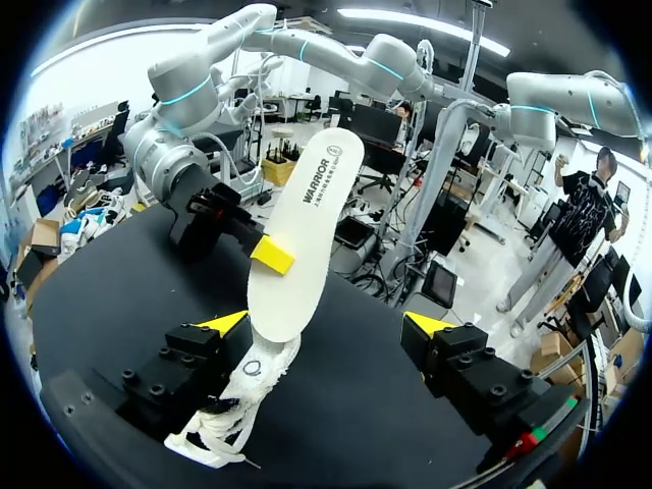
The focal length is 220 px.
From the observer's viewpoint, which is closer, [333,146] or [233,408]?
[233,408]

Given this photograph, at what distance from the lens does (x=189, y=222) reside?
0.21 m

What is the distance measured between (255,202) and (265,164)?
1.684 ft

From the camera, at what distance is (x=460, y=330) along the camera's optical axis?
2.68 inches

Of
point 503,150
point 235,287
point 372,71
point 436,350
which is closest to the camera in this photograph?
point 436,350

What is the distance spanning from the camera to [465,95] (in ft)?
1.98

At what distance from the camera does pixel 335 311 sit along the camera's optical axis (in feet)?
1.10

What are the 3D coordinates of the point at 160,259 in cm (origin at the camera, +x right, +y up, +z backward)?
(-33.0, -4.0, -32.9)

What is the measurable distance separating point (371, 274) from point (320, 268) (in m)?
1.10

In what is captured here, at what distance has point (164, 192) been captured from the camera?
22.3 cm

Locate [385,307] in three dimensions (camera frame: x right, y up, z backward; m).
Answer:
(0.101, -0.120, -0.358)

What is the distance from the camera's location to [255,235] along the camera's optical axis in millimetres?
208

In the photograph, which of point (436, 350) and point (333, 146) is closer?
point (436, 350)

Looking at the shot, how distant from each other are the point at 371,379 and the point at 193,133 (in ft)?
1.54

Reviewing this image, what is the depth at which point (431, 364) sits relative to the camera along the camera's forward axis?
6.9 centimetres

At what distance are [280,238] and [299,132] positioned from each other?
480.7 cm

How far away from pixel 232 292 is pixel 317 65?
0.55 m

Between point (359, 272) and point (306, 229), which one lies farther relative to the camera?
point (359, 272)

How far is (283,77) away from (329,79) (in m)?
1.45

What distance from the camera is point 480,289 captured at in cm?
162.2

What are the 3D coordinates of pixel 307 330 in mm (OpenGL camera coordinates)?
(-31, -136, -300)

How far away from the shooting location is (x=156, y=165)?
0.694ft

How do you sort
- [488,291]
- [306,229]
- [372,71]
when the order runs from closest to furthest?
1. [306,229]
2. [372,71]
3. [488,291]
